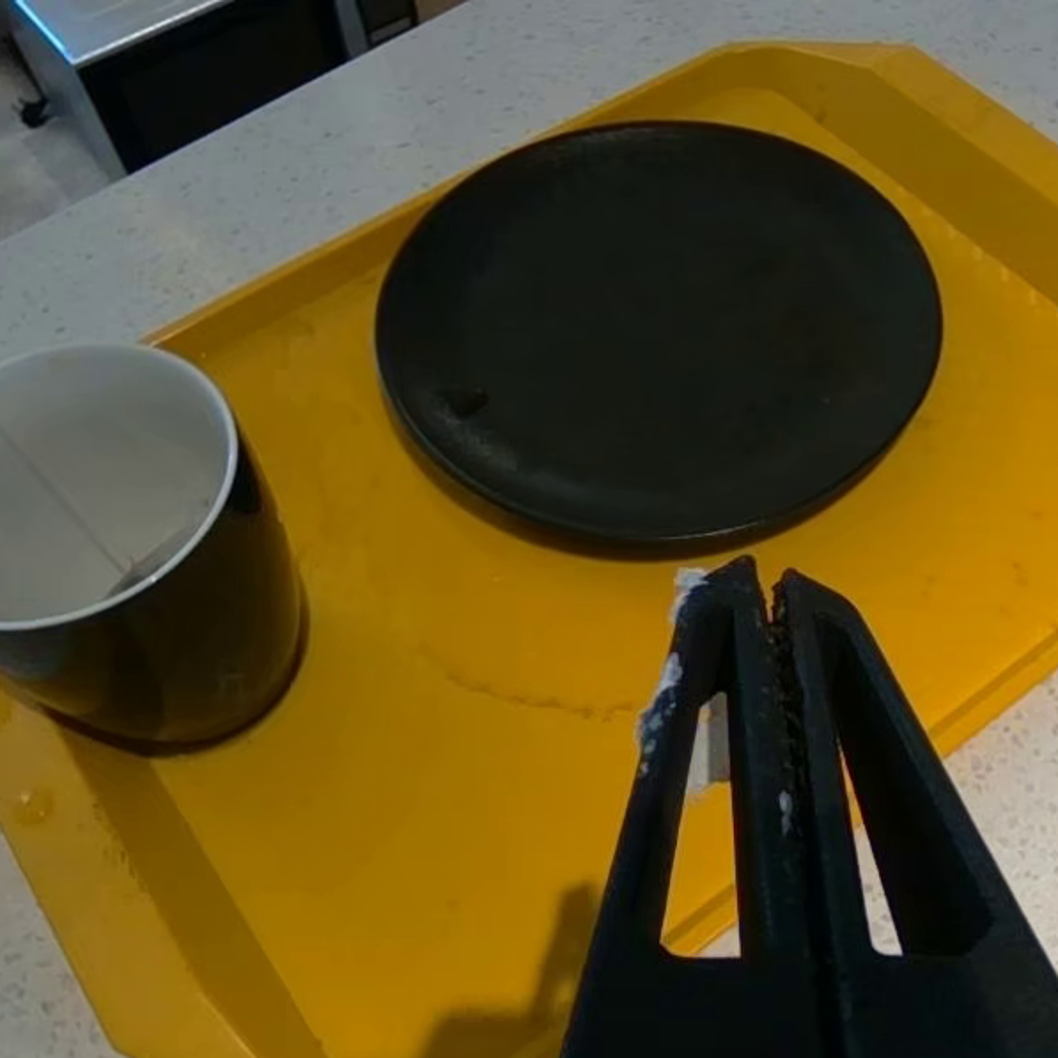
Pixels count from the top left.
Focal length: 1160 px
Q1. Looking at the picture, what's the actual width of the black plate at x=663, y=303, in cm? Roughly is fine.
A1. My estimate is 20 cm.

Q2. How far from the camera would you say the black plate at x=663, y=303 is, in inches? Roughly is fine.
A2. The camera is 17 in from the black plate at x=663, y=303.

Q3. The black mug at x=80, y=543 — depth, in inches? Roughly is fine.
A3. Roughly 13 in from the viewpoint.

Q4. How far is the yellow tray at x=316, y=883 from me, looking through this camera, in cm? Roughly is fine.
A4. About 33 cm from the camera.

